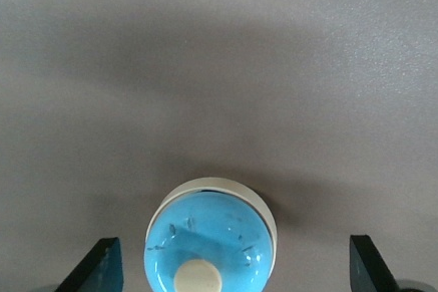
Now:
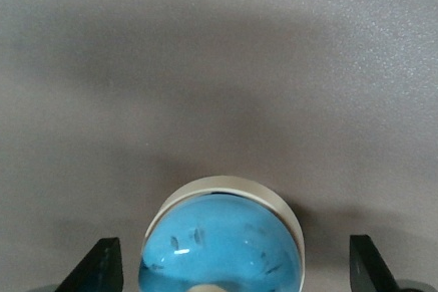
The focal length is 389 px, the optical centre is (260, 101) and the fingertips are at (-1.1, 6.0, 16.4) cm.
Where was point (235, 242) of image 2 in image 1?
[218, 228]
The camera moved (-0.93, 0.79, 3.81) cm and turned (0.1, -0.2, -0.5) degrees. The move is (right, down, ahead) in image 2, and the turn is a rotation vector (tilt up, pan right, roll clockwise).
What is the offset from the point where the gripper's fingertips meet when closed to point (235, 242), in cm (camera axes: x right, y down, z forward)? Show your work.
In image 1: (218, 228)
Lens distortion: small
Corrected for the turn = (218, 228) rotated by (-0.1, 0.2, 0.5) degrees = (218, 228)
Disparity in x = 218 - 235 = -17 px
Pixels from centre = 218 - 260 = -42 px
Depth = (focal length · move right - pixels from centre · move ahead) / disparity = (389 · (-0.93) - (-42) · 3.81) / (-17) = (-361.77 - (-160.02)) / (-17) = -201.75 / (-17) = 11.9 cm
Right of the camera = (x - centre x) · depth / focal length = (235 - 260) · 11.9 / 389 = -0.8 cm
Down from the camera = (y - centre y) · depth / focal length = (242 - 101) · 11.9 / 389 = 4.3 cm
From the fingertips = (right, down, depth) - fingertips = (-0.8, 4.3, 11.9) - (-1.1, 6.0, 16.4) = (0.3, -1.7, -4.5) cm
If I closed now, would that point be between the fingertips? no
